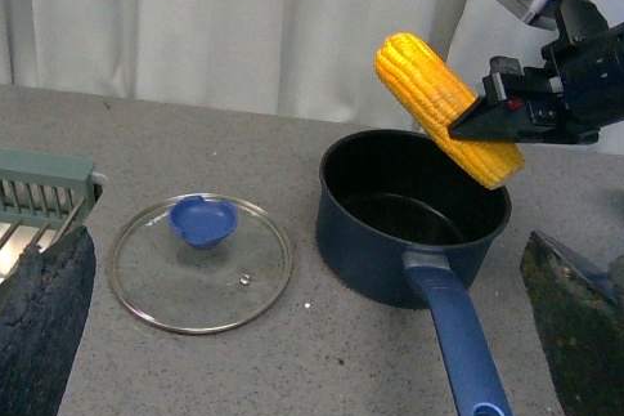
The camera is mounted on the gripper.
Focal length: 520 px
The side offset from the fingertips to the lid at x=210, y=286 works out to 5.1cm to the left.
The lid at x=210, y=286 is at a depth of 45.4cm.
